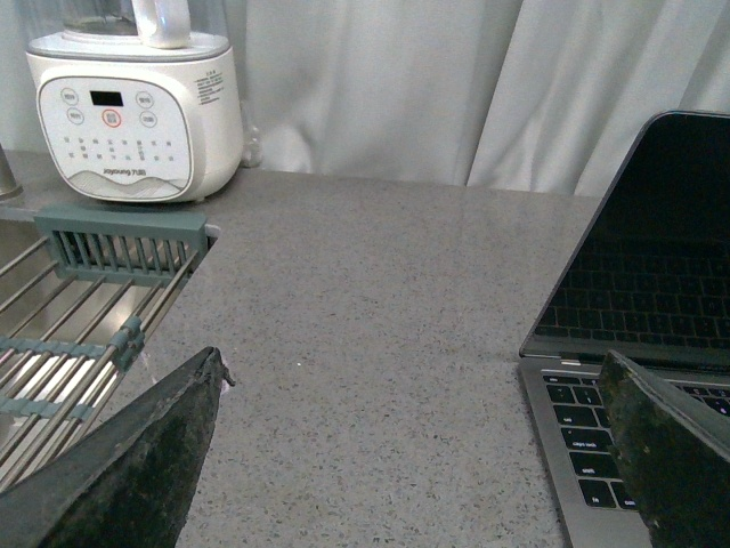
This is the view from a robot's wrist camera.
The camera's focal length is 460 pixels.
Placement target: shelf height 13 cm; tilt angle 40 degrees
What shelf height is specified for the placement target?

13 cm

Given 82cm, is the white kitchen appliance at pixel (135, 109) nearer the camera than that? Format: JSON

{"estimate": true}

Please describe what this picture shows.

The picture shows a speckled grey countertop with a white kitchen appliance at the back left, a metal rack over a sink on the left, an open laptop on the right, a pale curtain behind, and two dark gripper fingers in the foreground.

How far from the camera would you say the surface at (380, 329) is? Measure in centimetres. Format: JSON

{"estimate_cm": 39.0}

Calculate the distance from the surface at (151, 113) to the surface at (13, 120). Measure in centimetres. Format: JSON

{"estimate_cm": 34.9}

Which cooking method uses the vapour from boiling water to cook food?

Steaming

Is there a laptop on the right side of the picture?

Yes, an open laptop is on the right side.

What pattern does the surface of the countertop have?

Fine dark speckles

